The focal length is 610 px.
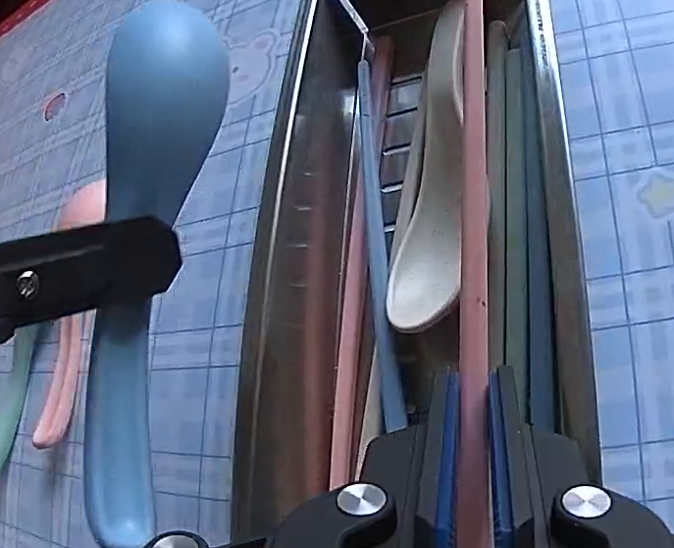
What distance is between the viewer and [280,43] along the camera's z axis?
288mm

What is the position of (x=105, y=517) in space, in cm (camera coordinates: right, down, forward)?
(-5.3, 5.2, 11.8)

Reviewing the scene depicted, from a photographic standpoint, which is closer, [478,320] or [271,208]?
[478,320]

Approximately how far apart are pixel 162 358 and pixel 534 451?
18.8 cm

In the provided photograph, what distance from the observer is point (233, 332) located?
231mm

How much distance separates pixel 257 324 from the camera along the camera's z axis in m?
0.17

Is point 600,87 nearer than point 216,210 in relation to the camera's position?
Yes

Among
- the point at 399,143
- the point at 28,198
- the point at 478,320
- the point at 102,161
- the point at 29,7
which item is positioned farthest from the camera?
the point at 29,7

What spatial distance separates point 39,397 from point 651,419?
28.4 centimetres

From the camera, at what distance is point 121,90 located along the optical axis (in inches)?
5.33

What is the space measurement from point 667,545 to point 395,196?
0.534 feet

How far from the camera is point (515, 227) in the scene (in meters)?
0.17

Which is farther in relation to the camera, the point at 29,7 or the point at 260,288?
the point at 29,7

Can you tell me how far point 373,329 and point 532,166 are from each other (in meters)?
0.07

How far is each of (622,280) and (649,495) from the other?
0.06 meters

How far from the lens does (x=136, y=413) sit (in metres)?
0.13

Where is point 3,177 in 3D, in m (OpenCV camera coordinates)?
(-0.265, -0.067, 0.416)

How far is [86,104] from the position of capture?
1.242ft

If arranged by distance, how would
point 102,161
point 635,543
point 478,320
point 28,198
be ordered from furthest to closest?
point 28,198 → point 102,161 → point 478,320 → point 635,543

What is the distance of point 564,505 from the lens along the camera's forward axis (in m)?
0.08

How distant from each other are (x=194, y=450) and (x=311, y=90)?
0.14 m

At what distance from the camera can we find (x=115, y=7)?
1.399 feet

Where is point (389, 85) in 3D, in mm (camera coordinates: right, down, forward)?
(20, -75, 234)
